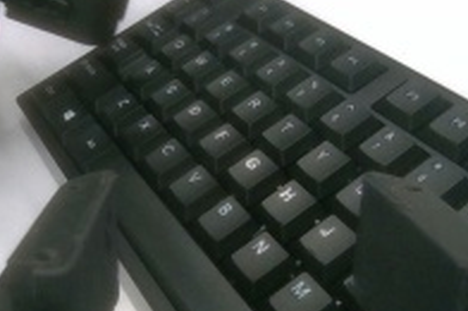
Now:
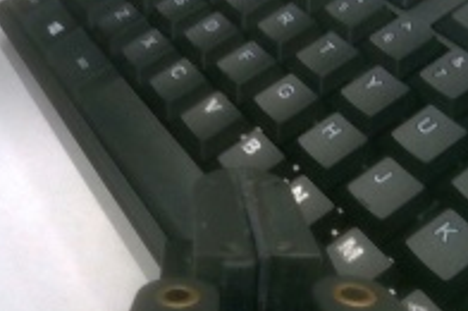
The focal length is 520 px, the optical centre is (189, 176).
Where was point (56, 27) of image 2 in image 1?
[69, 114]
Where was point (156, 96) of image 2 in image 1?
[150, 170]
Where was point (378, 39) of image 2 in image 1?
[327, 119]
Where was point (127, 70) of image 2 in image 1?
[127, 149]
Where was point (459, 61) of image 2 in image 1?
[390, 135]
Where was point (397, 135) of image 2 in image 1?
[340, 197]
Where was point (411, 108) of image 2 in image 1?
[352, 174]
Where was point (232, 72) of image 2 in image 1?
[211, 149]
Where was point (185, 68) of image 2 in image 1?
[173, 146]
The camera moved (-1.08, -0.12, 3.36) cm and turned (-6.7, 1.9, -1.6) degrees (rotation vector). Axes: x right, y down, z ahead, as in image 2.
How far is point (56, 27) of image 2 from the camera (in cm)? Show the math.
Same point in image 1: (69, 114)
Lens distortion: small
With the camera's turn undone = (69, 114) rotated by (6.7, -1.9, 1.6) degrees = (51, 47)
Disparity in y = 47 - 27 = 20 px
Pixels from centre = 47 - 176 = -129 px
Depth = (focal length * move down - pixels from centre * move ahead) / disparity = (520 * (-0.12) - (-129) * 3.36) / 20 = (-62.4 - (-433.44)) / 20 = 371.04 / 20 = 18.6 cm
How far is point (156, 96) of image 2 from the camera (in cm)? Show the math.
Same point in image 1: (150, 170)
Lens distortion: small
With the camera's turn undone = (150, 170) rotated by (6.7, -1.9, 1.6) degrees = (133, 107)
Disparity in x = 133 - 156 = -23 px
Pixels from centre = 133 - 189 = -56 px
Depth = (focal length * move right - pixels from centre * move ahead) / disparity = (520 * (-1.08) - (-56) * 3.36) / (-23) = (-561.6 - (-188.16)) / (-23) = -373.44 / (-23) = 16.2 cm
